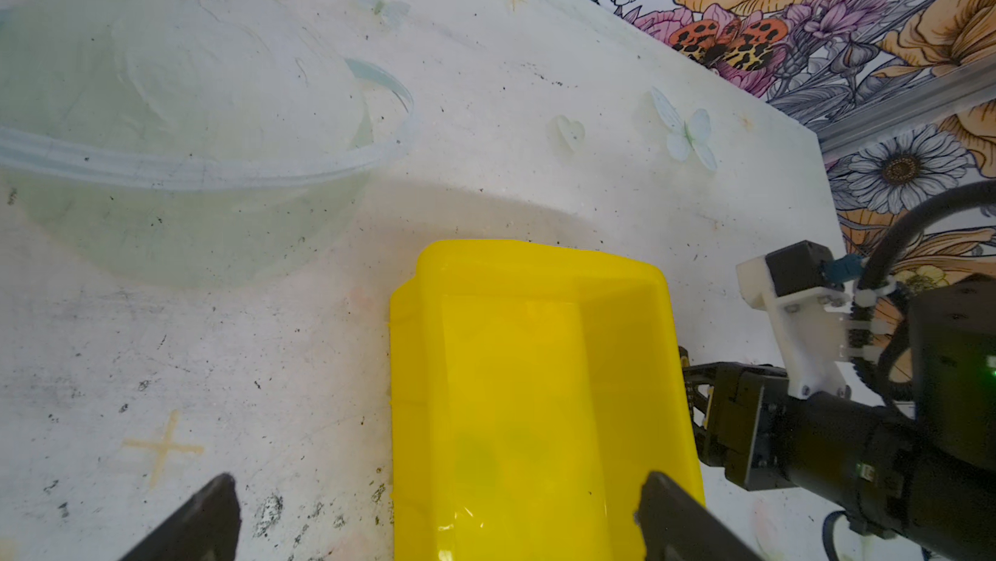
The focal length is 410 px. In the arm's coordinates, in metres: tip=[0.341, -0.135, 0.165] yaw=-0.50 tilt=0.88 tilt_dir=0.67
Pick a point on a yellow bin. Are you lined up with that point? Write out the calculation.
Yellow bin: pixel (539, 405)
Spot straight below the gripper: (320, 453)
Offset right in the picture ≈ 0.149 m
Offset up in the picture ≈ 0.023 m
Picture right, in the arm's axes = (cos(yaw), sin(yaw)) = (cos(-0.50), sin(-0.50)) = (0.878, -0.479)
Picture up, in the arm's axes = (-sin(yaw), cos(yaw)) = (0.479, 0.878)
Move = offset right * picture right + offset up * picture up = 0.149 * (0.878, -0.479) + 0.023 * (0.479, 0.878) = (0.142, -0.051) m
Goal = tip + move = (0.341, -0.135) + (0.142, -0.051) = (0.483, -0.186) m
Distance to move = sqrt(0.142^2 + (-0.051)^2) = 0.151 m
Lined up (within 0.02 m)? 0.151 >= 0.02, so no
